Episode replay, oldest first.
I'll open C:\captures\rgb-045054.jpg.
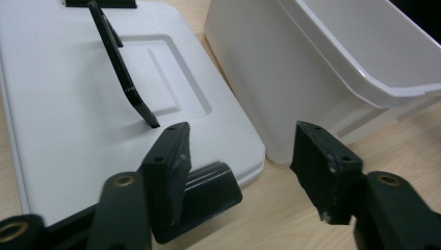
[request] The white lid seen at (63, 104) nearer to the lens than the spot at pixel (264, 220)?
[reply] Yep.
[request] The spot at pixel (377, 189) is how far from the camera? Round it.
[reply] 6 centimeters.
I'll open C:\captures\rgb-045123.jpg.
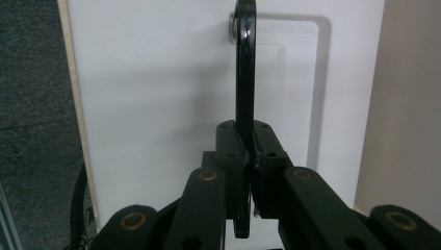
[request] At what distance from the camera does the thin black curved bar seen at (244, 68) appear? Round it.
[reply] 9 centimeters.
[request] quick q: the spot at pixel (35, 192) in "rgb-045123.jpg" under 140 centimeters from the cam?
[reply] Yep.
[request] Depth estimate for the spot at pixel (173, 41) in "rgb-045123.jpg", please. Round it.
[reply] 17 centimeters.
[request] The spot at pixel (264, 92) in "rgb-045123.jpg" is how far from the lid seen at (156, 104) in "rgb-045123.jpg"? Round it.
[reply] 9 centimeters.
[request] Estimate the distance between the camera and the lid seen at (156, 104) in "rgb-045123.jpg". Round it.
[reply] 18 centimeters.
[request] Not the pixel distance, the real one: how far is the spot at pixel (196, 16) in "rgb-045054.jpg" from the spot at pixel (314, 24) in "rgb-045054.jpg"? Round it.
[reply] 22 centimeters.
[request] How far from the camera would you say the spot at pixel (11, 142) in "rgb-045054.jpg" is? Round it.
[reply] 15 centimeters.
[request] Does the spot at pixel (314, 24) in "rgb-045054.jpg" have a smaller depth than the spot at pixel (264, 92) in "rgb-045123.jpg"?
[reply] Yep.
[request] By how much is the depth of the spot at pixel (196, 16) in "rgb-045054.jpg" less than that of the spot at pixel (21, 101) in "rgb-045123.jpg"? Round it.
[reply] 42 centimeters.
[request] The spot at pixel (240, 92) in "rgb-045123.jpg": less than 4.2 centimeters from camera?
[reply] Nope.
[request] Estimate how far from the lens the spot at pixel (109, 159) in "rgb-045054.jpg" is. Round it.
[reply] 16 centimeters.
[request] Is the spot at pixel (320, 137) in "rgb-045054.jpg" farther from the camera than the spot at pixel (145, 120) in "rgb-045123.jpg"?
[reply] Nope.
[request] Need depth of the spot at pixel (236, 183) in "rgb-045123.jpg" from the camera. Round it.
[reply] 8 centimeters.
